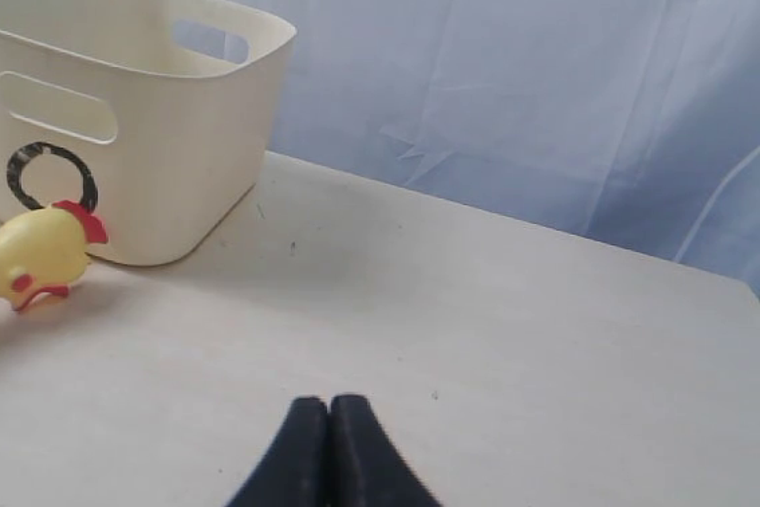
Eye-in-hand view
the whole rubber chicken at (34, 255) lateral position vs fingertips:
7 in left
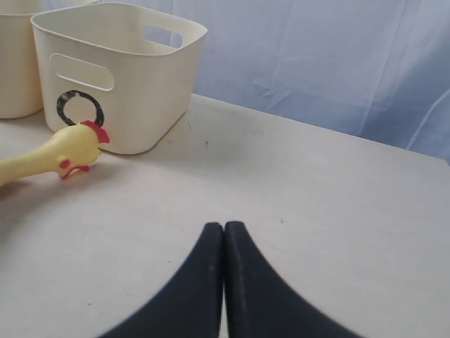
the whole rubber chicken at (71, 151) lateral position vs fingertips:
6 in left
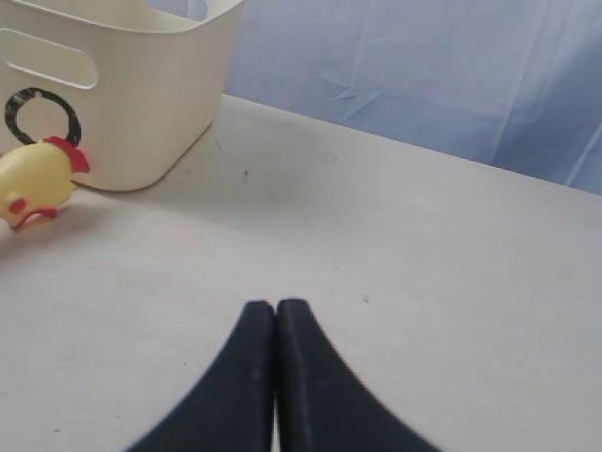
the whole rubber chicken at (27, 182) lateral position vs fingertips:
7 in left
